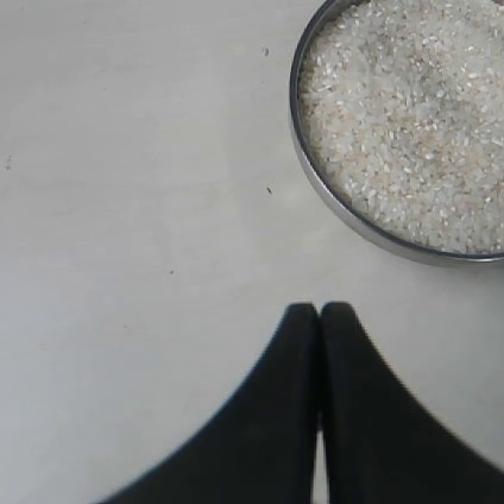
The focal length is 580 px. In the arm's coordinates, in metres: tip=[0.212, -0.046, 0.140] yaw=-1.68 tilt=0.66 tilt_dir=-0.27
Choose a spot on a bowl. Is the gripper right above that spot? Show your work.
Bowl: at (342, 213)
Spot straight below the gripper: (271, 359)
Error right in the image: about 0.022 m
Error up in the image: about 0.053 m
Image right, in the arm's axes = (cos(yaw), sin(yaw)) = (cos(-1.68), sin(-1.68)) = (-0.109, -0.994)
Image up, in the arm's axes = (-sin(yaw), cos(yaw)) = (0.994, -0.109)
Move = error right * image right + error up * image up = 0.022 * (-0.109, -0.994) + 0.053 * (0.994, -0.109) = (0.050, -0.028) m
Goal = tip + move = (0.212, -0.046) + (0.050, -0.028) = (0.262, -0.074) m
Distance to move = sqrt(0.050^2 + (-0.028)^2) = 0.057 m
Lined up (within 0.02 m)? 0.057 >= 0.02, so no
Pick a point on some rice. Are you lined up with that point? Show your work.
Rice: at (447, 119)
Spot straight below the gripper: (271, 359)
Error right in the image: about 0.067 m
Error up in the image: about 0.096 m
Image right, in the arm's axes = (cos(yaw), sin(yaw)) = (cos(-1.68), sin(-1.68)) = (-0.109, -0.994)
Image up, in the arm's axes = (-sin(yaw), cos(yaw)) = (0.994, -0.109)
Move = error right * image right + error up * image up = 0.067 * (-0.109, -0.994) + 0.096 * (0.994, -0.109) = (0.088, -0.077) m
Goal = tip + move = (0.212, -0.046) + (0.088, -0.077) = (0.300, -0.123) m
Distance to move = sqrt(0.088^2 + (-0.077)^2) = 0.117 m
Lined up (within 0.02 m)? 0.117 >= 0.02, so no
